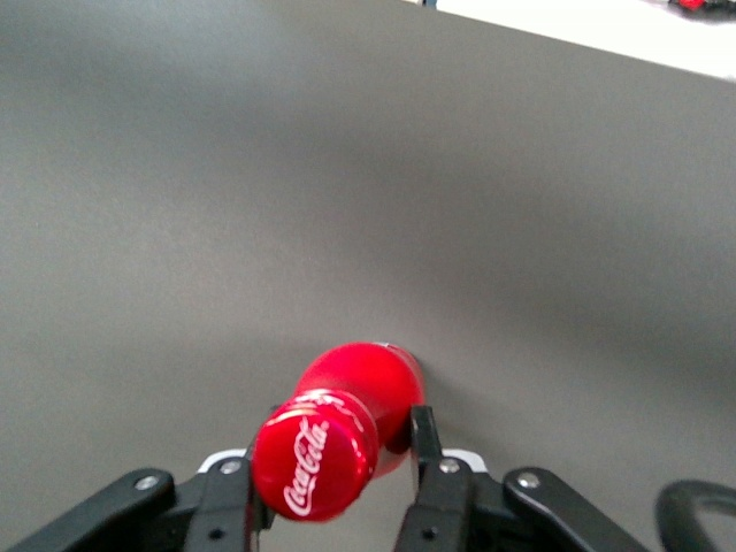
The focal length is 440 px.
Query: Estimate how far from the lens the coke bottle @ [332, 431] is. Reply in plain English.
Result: From the lens, the coke bottle @ [332, 431] is about 99 millimetres away.
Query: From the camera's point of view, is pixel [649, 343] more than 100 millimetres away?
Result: Yes.
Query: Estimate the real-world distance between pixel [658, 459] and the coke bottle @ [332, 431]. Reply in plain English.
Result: Straight-line distance, pixel [658, 459] to the coke bottle @ [332, 431]: 251 millimetres.
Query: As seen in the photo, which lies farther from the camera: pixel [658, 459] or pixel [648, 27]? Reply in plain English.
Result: Seen from the camera, of pixel [658, 459] and pixel [648, 27] the further one is pixel [648, 27].
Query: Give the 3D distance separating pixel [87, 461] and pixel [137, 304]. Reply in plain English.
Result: Taking depth into account, pixel [87, 461] and pixel [137, 304] are 104 millimetres apart.
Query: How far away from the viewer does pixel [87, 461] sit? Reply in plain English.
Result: In this image, the depth of pixel [87, 461] is roughly 281 millimetres.
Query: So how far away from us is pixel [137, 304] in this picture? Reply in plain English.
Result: From the look of it, pixel [137, 304] is 295 millimetres from the camera.
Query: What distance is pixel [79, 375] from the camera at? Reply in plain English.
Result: Pixel [79, 375] sits 290 millimetres from the camera.
